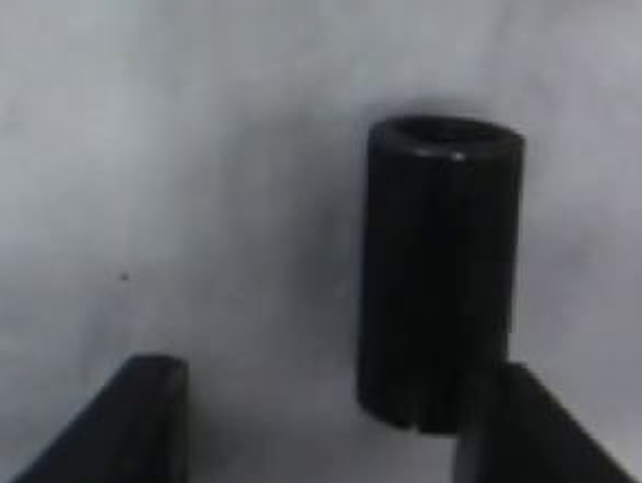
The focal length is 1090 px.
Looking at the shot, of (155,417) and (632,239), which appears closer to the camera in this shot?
(155,417)

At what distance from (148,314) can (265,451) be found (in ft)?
0.077

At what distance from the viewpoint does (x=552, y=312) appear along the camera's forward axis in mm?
139

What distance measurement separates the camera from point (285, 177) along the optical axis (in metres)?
0.125

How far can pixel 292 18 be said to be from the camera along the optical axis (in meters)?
0.119

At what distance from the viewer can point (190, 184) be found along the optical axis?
4.82 inches

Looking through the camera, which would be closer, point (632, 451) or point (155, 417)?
point (155, 417)

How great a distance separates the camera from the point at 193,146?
0.398 feet

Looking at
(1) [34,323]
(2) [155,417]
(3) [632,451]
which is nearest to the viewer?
(2) [155,417]

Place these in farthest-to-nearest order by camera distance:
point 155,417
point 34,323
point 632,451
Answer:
1. point 632,451
2. point 34,323
3. point 155,417

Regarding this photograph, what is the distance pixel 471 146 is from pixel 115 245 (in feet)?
0.135

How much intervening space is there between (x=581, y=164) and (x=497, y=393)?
0.038 meters

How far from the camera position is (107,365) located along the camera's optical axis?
127 millimetres

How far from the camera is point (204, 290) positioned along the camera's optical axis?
0.417 feet

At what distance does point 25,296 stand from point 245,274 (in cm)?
2.5

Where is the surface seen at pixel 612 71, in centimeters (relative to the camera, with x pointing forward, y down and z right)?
(13.1, -2.1, 3.5)

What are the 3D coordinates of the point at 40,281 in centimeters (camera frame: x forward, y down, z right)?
(12.2, 0.4, -3.1)

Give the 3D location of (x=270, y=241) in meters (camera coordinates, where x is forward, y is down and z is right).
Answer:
(0.127, 0.000, -0.006)

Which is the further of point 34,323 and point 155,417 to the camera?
point 34,323

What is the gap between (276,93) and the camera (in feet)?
0.398

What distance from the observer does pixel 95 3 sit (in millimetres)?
114

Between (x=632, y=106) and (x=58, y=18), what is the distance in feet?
0.226
